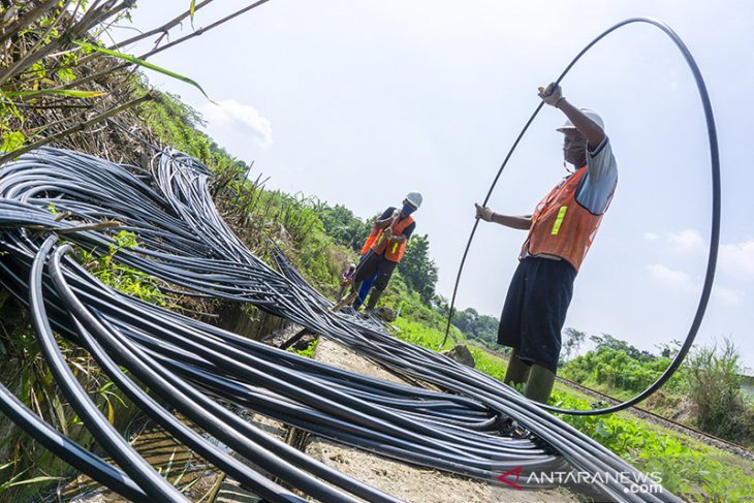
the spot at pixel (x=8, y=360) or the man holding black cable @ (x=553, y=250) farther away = man holding black cable @ (x=553, y=250)
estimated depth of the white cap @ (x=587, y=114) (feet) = 12.0
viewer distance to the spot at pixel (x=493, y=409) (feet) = 6.9
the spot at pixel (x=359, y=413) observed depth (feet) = 5.4
